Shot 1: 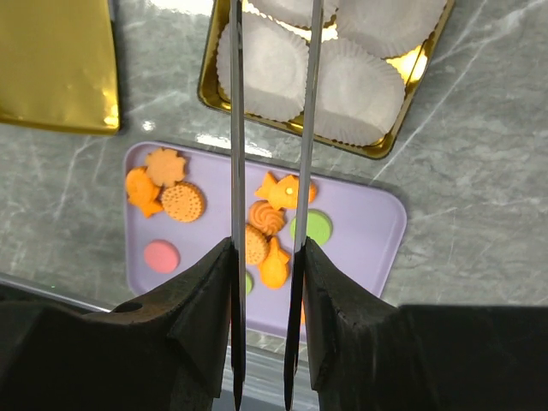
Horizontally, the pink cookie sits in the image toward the left.
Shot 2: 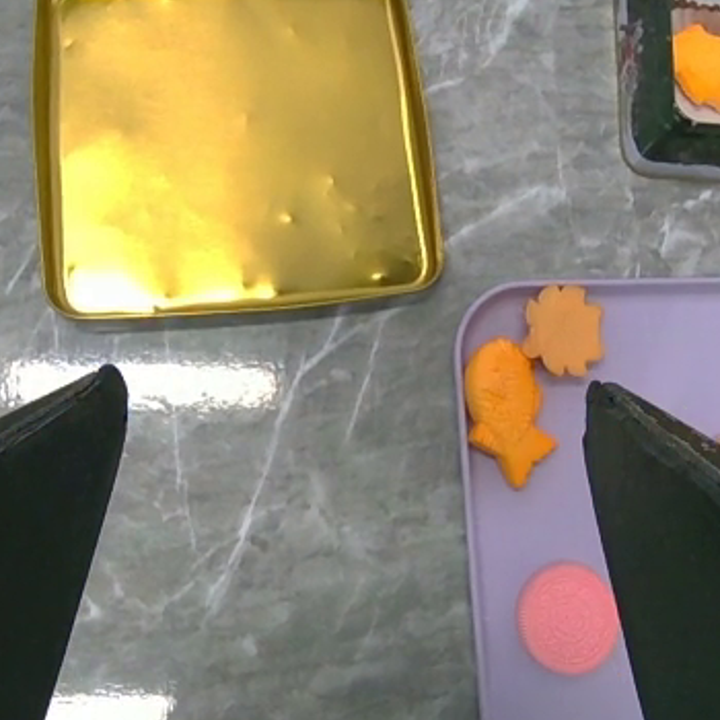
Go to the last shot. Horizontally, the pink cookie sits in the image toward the right.
